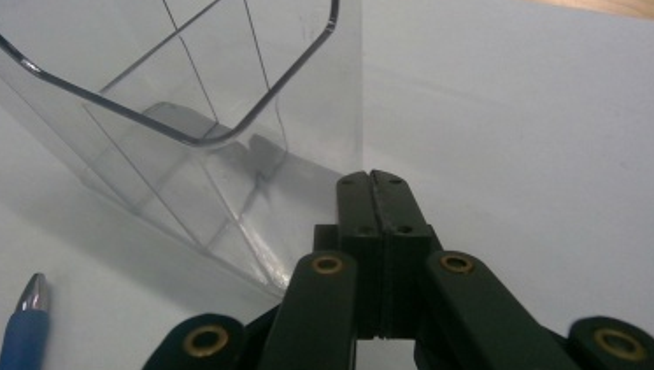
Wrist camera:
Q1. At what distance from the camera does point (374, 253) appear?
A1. Roughly 3.0 inches from the viewpoint.

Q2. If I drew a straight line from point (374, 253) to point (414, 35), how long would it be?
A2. About 7.3 inches, straight-line.

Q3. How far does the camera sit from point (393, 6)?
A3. Depth: 9.7 inches.

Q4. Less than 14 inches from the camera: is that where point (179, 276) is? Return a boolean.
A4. True

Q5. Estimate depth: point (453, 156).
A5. About 6.7 inches.

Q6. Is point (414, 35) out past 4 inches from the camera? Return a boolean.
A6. True

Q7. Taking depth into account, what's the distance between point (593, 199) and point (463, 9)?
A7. About 5.7 inches.

